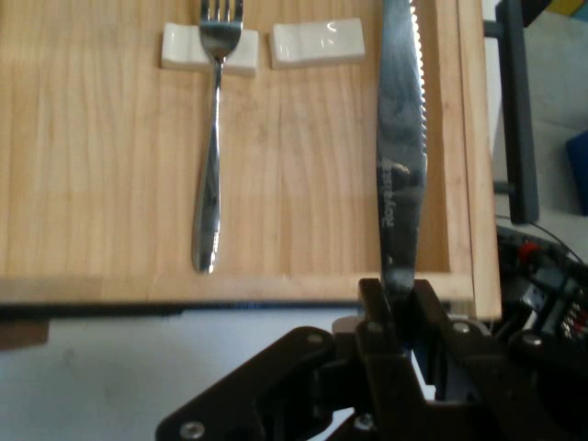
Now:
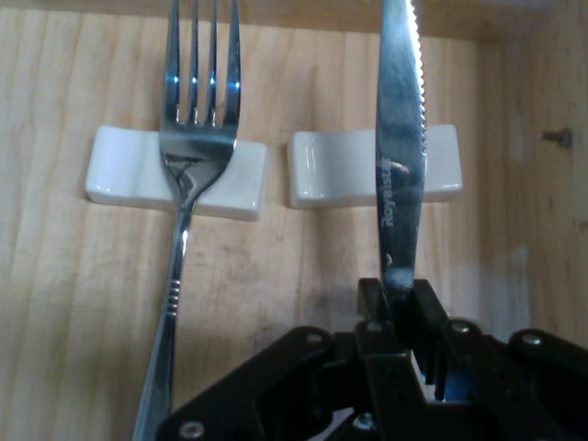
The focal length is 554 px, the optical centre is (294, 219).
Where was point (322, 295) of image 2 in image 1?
[293, 116]
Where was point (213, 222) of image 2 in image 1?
[231, 79]
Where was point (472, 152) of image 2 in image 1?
[374, 35]
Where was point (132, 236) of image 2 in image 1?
[186, 88]
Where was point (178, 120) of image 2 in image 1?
[209, 18]
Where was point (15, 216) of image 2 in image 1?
[119, 78]
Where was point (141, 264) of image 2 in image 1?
[193, 102]
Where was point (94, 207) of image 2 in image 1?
[163, 71]
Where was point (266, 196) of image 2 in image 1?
[259, 63]
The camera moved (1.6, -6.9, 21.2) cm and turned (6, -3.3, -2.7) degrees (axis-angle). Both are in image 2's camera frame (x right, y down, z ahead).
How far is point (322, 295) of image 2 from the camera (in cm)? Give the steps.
Match in image 1: (293, 116)
Lens distortion: small
Without the rotation = (293, 116) rotated by (-6, 3.3, 2.7) degrees = (328, 176)
Disparity in y = 176 − 295 = -119 px
Pixels from centre = 176 − 219 = -43 px
Depth = (focal length × move down − pixels from centre × move ahead) / disparity = (554 × (-6.9) − (-43) × 21.2) / (-119) = (-3822.6 − (-911.6)) / (-119) = -2911 / (-119) = 24.5 cm
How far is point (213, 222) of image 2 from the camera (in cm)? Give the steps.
Match in image 1: (231, 79)
Lens distortion: small
Without the rotation = (231, 79) rotated by (-6, 3.3, 2.7) degrees = (269, 138)
Disparity in y = 138 − 222 = -84 px
Pixels from centre = 138 − 219 = -81 px
Depth = (focal length × move down − pixels from centre × move ahead) / disparity = (554 × (-6.9) − (-81) × 21.2) / (-84) = (-3822.6 − (-1717.2)) / (-84) = -2105.4 / (-84) = 25.1 cm
